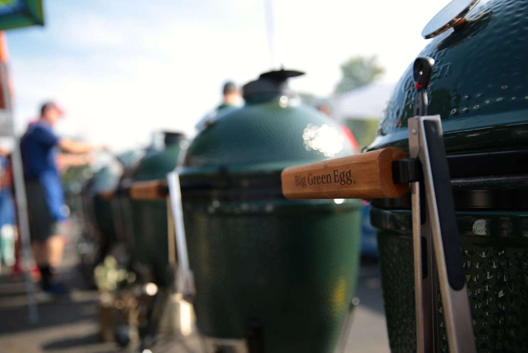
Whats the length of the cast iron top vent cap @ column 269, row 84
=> Roughly 0.6 feet.
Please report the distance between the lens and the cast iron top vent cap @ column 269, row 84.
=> Roughly 4.6 feet.
